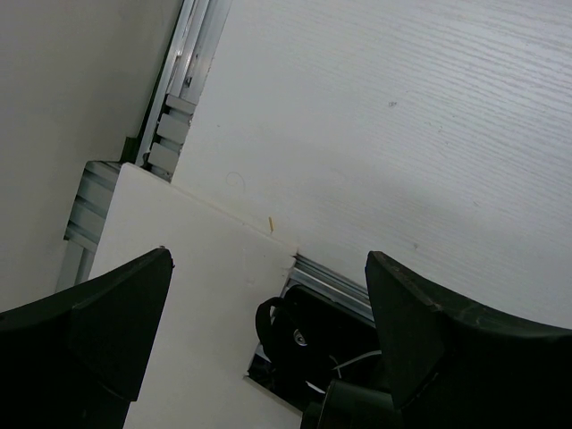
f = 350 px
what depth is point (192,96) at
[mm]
319
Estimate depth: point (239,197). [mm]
300
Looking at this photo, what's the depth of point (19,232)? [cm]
31.6
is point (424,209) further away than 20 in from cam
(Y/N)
N
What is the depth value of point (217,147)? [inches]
11.9
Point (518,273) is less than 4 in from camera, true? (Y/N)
N
